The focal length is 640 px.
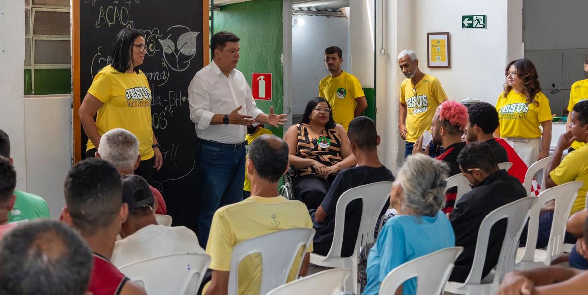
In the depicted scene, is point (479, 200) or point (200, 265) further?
point (479, 200)

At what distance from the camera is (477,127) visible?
4.67 m

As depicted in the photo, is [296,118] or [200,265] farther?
[296,118]

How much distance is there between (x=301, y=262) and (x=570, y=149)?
3165mm

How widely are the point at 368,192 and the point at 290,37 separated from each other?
3810 millimetres

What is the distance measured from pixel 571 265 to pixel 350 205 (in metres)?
1.45

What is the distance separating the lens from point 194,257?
2334mm

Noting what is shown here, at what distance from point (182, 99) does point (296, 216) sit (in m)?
2.69

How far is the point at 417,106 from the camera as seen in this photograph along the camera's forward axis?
6969 mm

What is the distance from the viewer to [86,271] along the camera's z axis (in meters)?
1.26

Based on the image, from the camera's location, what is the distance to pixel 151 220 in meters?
2.54

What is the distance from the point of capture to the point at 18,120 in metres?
4.16

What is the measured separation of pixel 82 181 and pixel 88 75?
107 inches

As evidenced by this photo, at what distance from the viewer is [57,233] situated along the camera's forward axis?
4.06ft

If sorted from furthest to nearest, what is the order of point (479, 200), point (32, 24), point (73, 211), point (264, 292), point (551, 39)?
point (551, 39)
point (32, 24)
point (479, 200)
point (264, 292)
point (73, 211)

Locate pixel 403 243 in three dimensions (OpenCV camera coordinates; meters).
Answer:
(0.45, 0.40, 2.63)

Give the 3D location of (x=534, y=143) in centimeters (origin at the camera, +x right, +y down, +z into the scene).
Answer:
(234, -4, 619)

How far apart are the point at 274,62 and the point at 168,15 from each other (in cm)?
225

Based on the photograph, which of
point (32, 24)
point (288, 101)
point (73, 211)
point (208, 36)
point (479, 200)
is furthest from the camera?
point (288, 101)

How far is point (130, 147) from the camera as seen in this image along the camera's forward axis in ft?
11.0

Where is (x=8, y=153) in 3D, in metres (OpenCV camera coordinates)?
(-1.48, 0.03, 3.29)

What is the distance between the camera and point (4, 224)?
2.38m

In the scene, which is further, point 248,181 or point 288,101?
point 288,101
